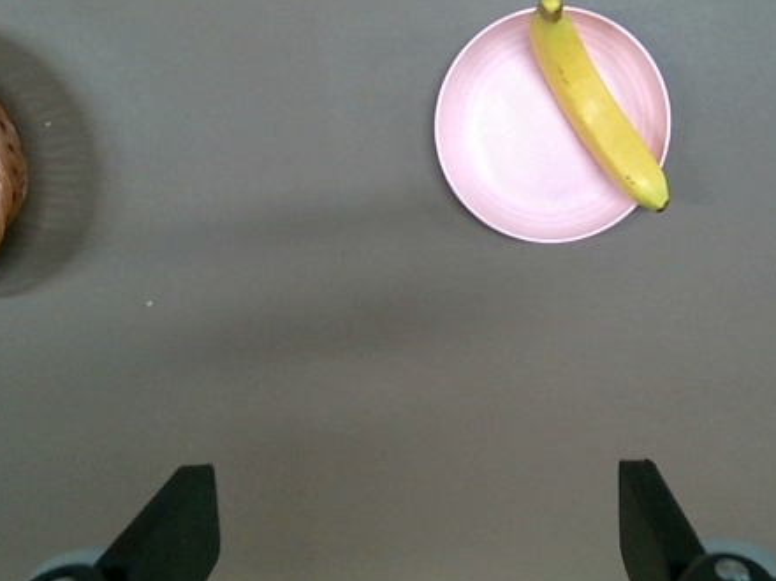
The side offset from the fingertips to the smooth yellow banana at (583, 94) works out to 10.9 centimeters to the right.
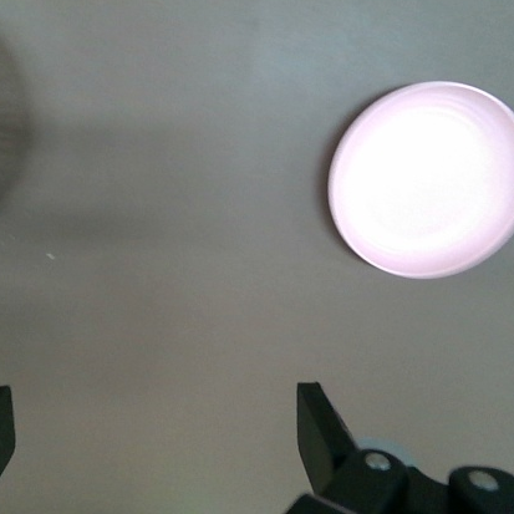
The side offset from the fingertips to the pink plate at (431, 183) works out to 26.5 centimeters to the right.
